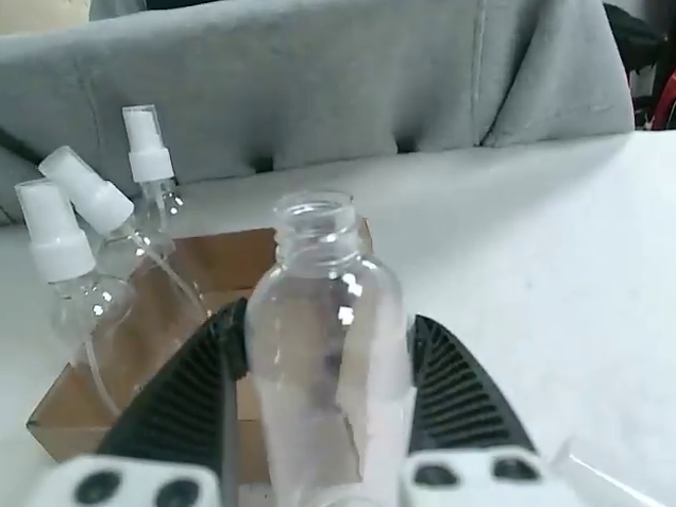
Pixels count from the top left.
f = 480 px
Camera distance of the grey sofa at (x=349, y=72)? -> 42.4 centimeters
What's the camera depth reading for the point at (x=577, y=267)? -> 32.8 centimeters
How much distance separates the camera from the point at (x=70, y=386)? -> 24.3 centimeters
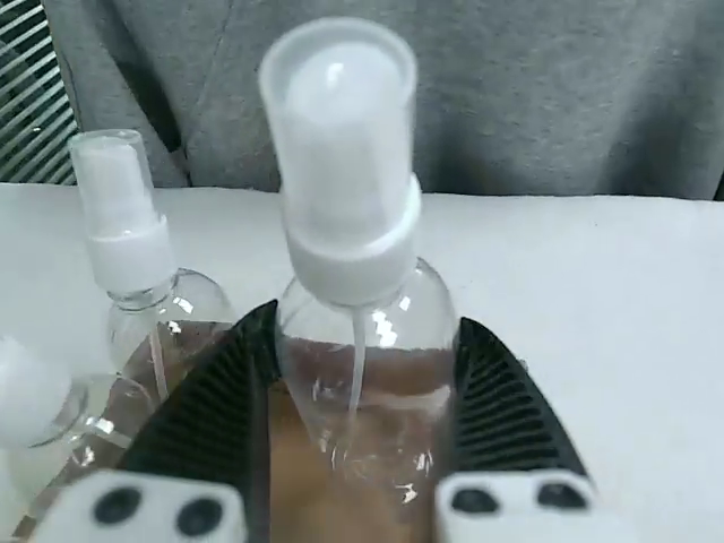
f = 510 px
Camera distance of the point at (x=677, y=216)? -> 32.4 centimeters
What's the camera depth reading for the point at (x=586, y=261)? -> 30.3 centimeters
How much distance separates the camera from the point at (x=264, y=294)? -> 31.0 centimeters
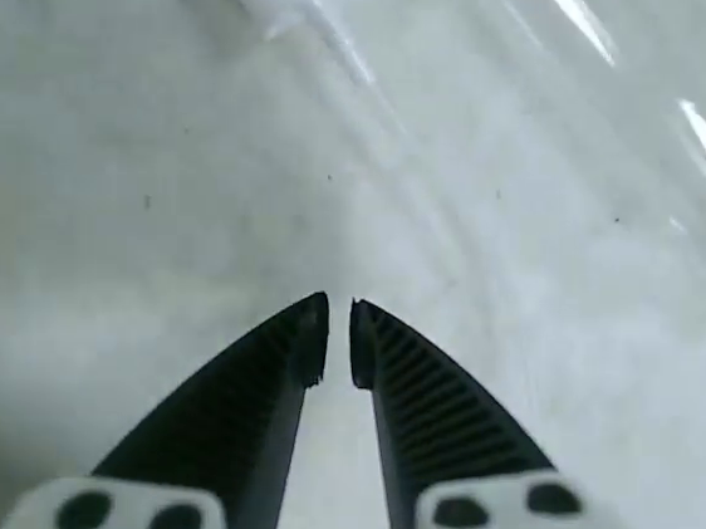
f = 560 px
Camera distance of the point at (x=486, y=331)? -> 15.8 centimeters
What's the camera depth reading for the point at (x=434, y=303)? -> 15.1 centimeters
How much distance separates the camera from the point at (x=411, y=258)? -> 14.6 centimeters
